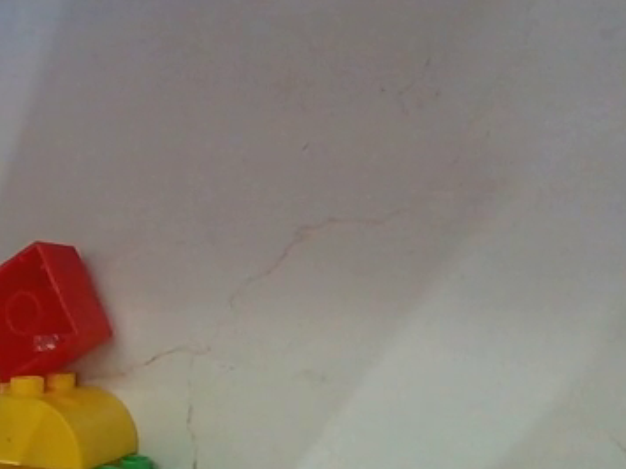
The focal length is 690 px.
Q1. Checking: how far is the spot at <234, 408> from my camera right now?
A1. Roughly 195 millimetres.

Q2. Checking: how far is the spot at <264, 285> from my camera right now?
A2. Roughly 197 millimetres.

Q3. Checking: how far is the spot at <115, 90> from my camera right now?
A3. Roughly 216 millimetres.

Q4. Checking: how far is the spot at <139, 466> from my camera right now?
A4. Roughly 186 millimetres.

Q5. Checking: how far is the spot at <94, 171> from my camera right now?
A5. Roughly 215 millimetres.

